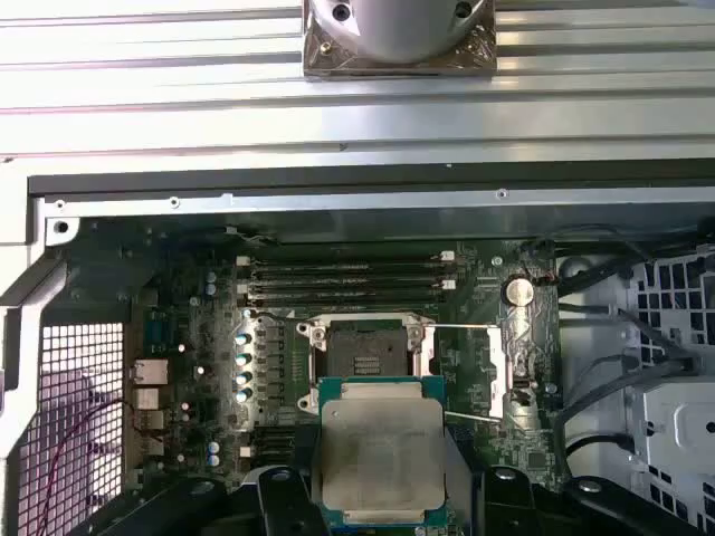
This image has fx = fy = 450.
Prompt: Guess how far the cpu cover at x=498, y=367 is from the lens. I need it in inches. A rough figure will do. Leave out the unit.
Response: 12

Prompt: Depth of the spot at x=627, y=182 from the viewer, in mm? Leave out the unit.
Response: 184

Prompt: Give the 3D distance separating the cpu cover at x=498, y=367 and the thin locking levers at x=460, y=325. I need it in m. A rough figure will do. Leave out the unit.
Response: 0.04

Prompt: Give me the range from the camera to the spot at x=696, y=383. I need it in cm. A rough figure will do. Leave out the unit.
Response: 24

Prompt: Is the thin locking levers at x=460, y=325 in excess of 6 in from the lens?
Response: yes

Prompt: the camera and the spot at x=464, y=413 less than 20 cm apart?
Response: no

